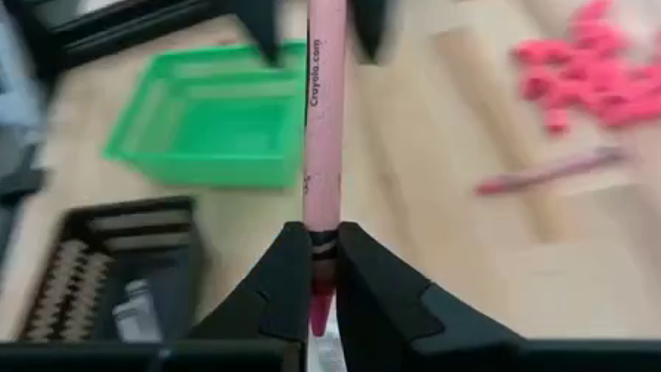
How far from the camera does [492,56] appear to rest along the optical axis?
14.99 inches

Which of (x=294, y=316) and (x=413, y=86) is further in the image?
(x=413, y=86)

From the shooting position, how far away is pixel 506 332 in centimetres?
6.5

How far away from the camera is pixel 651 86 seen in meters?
0.322

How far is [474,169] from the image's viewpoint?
33.2cm

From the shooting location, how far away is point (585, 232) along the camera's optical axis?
0.960 feet

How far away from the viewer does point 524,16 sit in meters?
0.395

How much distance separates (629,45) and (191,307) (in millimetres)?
353

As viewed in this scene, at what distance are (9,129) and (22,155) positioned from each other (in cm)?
5.7

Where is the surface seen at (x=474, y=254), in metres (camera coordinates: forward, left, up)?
(0.301, -0.085, -0.041)

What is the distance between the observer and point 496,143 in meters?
0.338

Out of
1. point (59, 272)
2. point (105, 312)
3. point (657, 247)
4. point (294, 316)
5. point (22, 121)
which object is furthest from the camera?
point (22, 121)

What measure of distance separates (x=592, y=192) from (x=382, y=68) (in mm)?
182

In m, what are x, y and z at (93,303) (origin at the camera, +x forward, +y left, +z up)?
(0.335, 0.173, -0.086)

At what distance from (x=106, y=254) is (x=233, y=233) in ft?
0.330

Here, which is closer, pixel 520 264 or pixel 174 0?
pixel 520 264

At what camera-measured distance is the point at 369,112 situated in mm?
381
